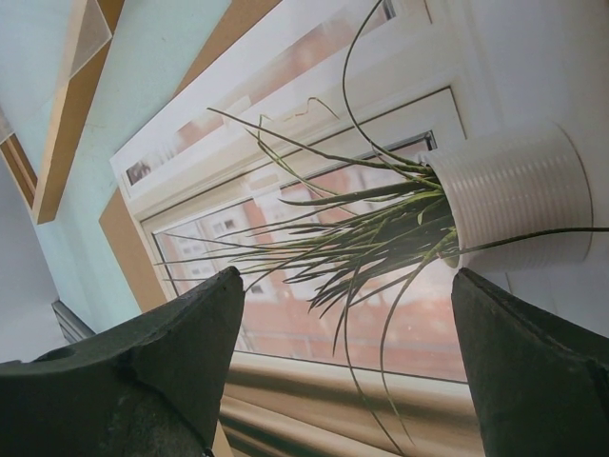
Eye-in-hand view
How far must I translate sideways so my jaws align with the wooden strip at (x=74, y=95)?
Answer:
Left 20.9 cm.
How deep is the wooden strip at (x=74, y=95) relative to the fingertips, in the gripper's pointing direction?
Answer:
Approximately 19.3 cm.
